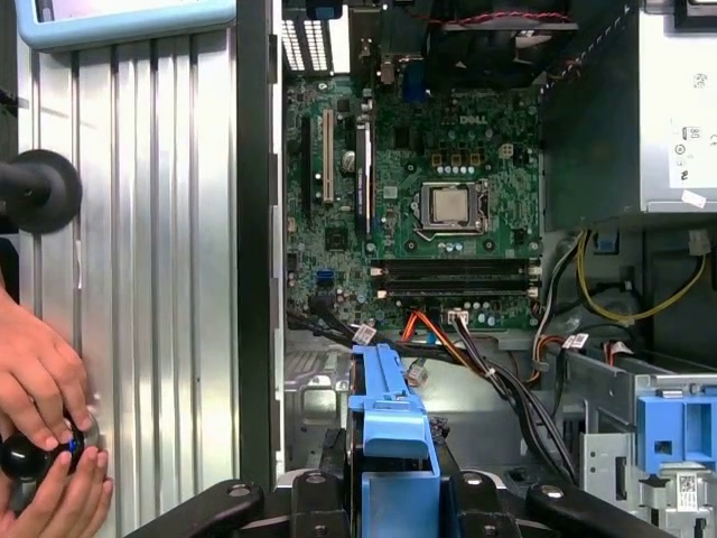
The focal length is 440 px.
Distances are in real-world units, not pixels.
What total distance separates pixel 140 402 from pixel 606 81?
50.0 cm

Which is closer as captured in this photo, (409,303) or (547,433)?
(547,433)

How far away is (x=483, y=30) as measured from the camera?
0.940 feet

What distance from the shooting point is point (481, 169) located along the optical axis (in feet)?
1.396

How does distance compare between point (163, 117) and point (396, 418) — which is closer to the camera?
point (396, 418)

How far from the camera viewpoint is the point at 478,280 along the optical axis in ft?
1.374

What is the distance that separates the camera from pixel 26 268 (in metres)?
0.441

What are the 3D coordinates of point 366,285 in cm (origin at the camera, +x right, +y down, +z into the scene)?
(0.8, 1.0, 42.3)

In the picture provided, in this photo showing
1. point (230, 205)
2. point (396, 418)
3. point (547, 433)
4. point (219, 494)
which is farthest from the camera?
point (230, 205)

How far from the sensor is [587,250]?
436 mm

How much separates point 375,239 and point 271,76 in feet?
0.622

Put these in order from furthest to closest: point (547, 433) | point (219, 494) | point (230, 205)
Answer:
point (230, 205) → point (547, 433) → point (219, 494)

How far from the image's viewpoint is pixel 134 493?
1.459ft

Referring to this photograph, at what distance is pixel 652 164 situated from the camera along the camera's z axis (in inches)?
11.20

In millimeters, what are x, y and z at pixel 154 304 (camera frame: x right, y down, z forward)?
(-206, 30, 445)

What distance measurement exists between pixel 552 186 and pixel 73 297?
1.588 ft

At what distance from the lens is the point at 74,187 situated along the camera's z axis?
1.432 ft

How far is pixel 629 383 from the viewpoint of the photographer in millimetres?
288

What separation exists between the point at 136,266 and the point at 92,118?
6.11 inches

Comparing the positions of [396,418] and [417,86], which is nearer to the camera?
[396,418]

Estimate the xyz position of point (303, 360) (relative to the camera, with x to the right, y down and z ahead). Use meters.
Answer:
(-0.047, 0.073, 0.375)

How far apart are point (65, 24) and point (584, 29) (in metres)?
0.459

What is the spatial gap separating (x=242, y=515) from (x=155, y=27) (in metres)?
0.453
